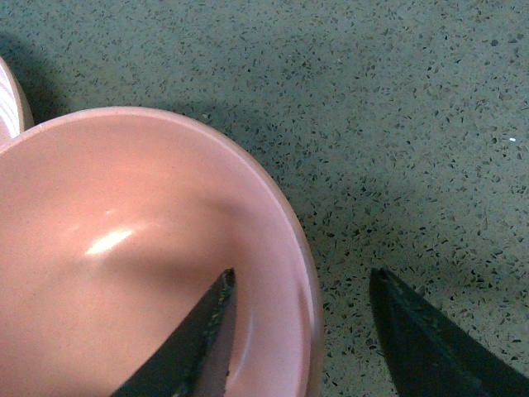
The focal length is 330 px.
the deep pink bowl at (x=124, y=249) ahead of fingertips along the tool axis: 1.8 inches
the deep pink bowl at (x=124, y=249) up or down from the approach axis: down
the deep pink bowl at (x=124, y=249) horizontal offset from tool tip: 2.9 inches to the left
